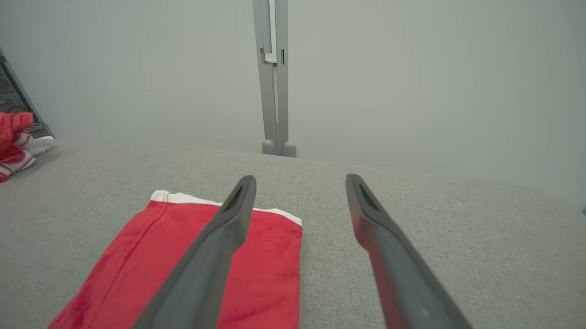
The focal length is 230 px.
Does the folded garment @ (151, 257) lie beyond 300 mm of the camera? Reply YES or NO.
NO.

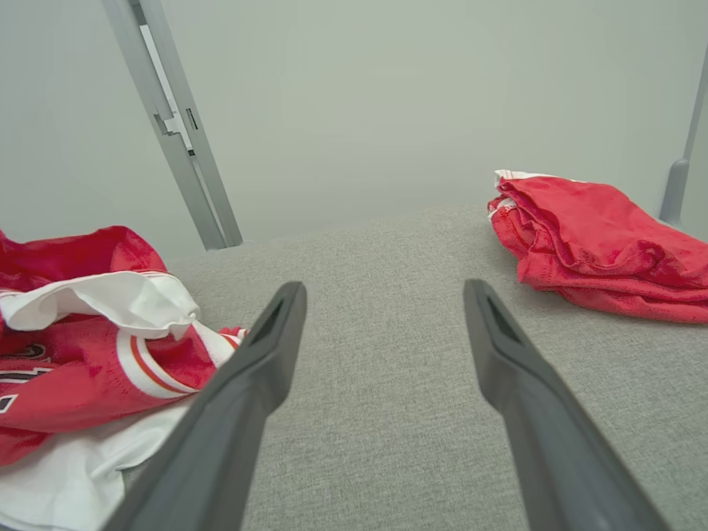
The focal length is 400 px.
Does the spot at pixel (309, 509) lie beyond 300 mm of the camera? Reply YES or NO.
NO.

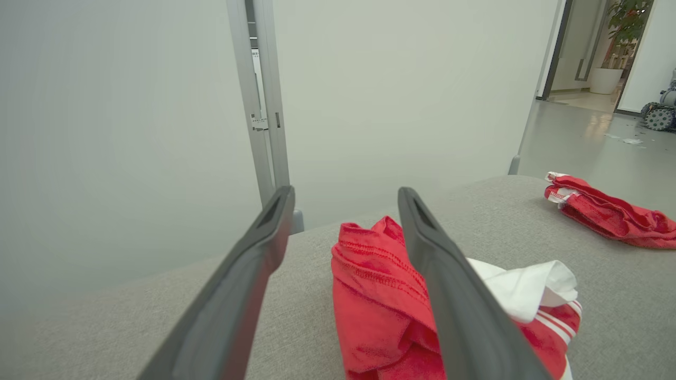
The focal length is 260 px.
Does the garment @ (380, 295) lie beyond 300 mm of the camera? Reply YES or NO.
NO.

